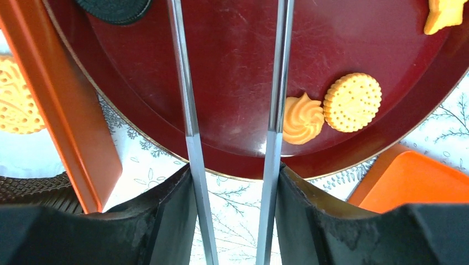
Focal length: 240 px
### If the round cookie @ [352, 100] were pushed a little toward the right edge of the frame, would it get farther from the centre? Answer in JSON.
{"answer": "yes"}

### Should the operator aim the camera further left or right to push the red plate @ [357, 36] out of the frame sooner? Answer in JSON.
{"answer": "left"}

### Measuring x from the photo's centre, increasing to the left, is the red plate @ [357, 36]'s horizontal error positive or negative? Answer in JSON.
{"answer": "negative"}

